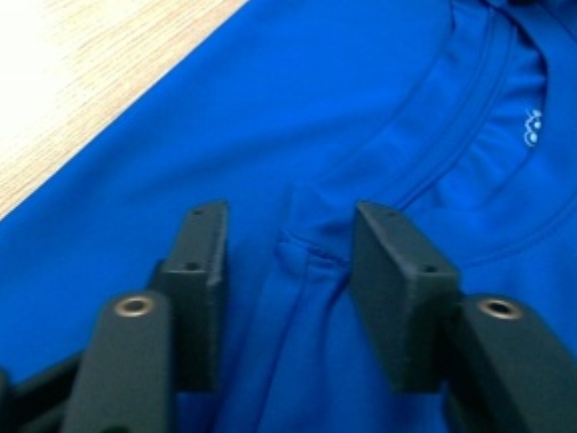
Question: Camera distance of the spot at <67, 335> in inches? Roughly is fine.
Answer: 3 inches

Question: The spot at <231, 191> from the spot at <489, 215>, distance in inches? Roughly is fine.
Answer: 3 inches

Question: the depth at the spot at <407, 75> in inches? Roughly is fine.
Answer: 6 inches

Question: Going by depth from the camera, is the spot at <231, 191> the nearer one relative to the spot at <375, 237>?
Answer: no

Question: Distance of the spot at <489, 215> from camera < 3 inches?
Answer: no

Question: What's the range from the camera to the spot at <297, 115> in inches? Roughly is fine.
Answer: 6 inches

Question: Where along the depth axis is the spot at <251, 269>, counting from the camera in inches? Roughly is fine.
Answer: 4 inches

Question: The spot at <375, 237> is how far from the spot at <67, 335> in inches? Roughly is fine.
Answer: 3 inches

